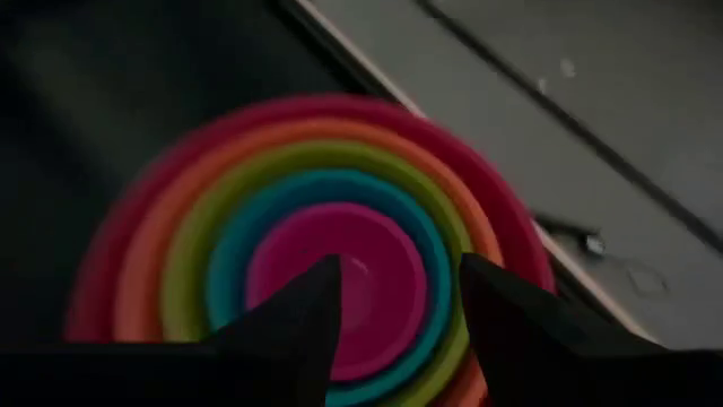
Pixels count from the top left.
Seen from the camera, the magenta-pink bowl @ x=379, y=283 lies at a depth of 24.2 cm.
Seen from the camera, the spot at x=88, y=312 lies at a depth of 18.6 cm.
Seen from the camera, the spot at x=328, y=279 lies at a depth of 8.6 cm.
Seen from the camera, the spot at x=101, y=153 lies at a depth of 34.9 cm.
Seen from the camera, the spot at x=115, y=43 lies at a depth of 40.9 cm.
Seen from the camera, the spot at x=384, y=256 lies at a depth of 24.4 cm.
